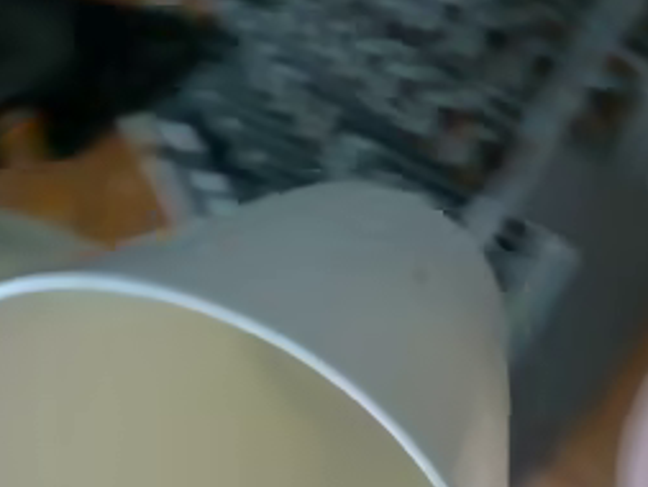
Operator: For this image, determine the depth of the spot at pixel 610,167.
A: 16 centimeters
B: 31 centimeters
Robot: B
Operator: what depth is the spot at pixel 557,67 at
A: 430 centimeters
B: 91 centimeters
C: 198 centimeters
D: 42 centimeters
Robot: D
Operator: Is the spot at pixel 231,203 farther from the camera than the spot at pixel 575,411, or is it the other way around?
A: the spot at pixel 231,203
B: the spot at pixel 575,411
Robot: A
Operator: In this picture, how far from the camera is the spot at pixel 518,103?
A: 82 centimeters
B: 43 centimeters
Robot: B
